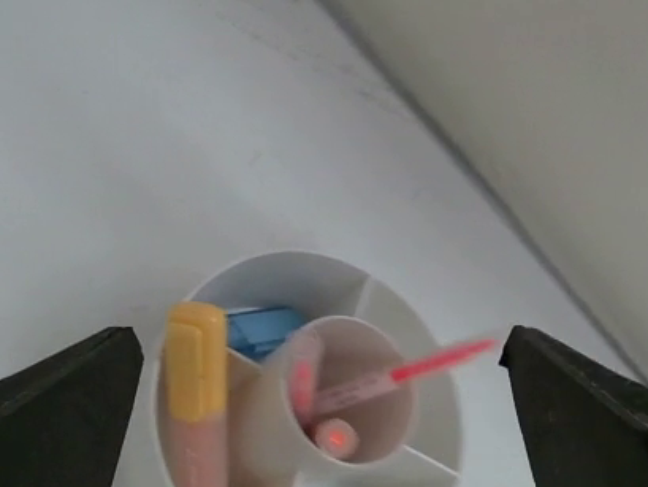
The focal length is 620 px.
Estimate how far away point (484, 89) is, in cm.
51.8
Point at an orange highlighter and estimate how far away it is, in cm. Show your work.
Position in the image: (195, 325)
Edge pixels: (170, 424), (225, 423)
Apparent span = sqrt((225 - 170)**2 + (424 - 423)**2) = 55 px
Physical span ~ 2.2 cm
Distance = focal length * physical span / apparent span = 620 * 2.2 / 55 = 24.8 cm
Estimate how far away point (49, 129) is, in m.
0.36
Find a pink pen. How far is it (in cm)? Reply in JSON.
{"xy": [385, 381], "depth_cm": 26.0}
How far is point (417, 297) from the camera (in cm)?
44.4
